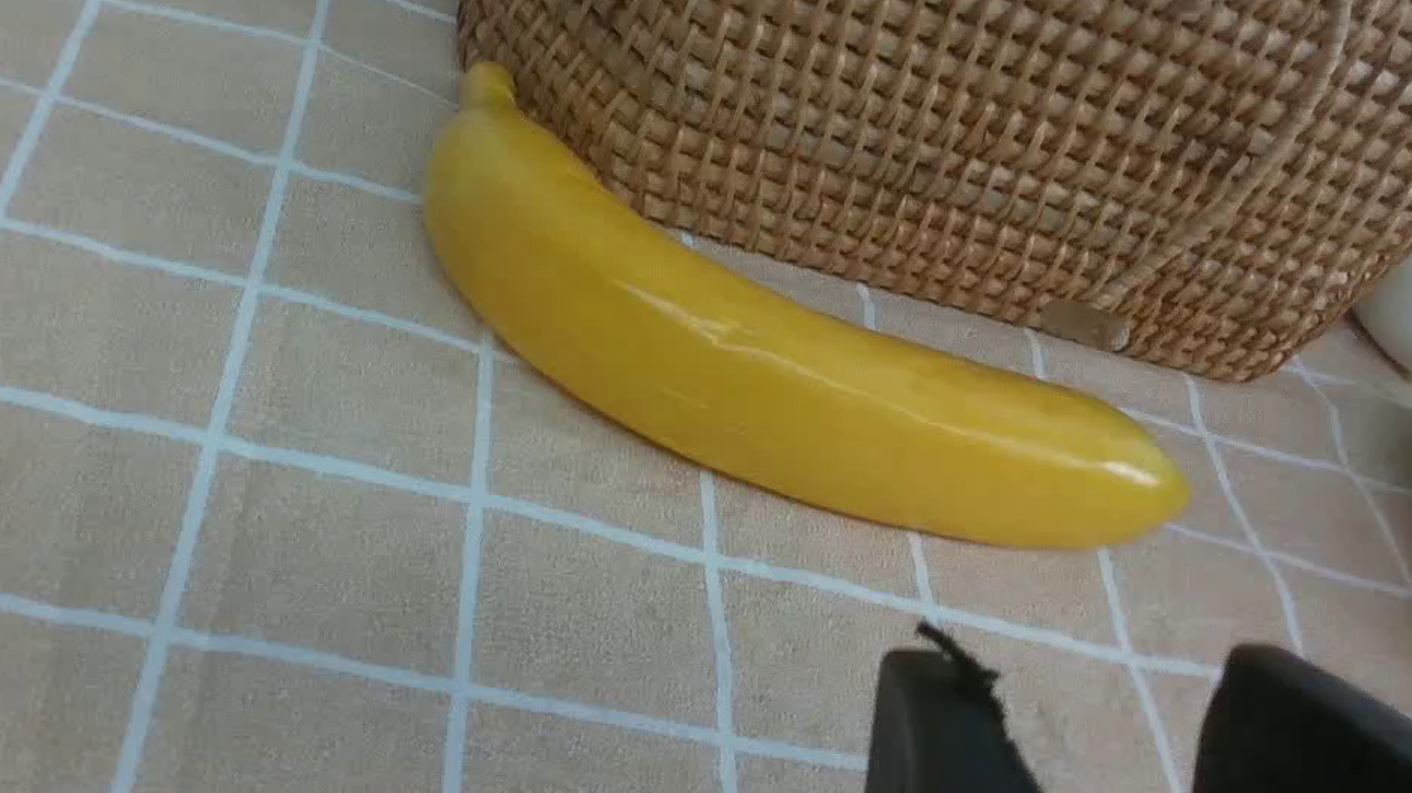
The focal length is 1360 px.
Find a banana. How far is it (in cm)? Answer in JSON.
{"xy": [780, 372], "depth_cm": 25.6}
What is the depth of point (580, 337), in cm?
25.9
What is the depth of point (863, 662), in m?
0.27
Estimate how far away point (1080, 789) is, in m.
0.26
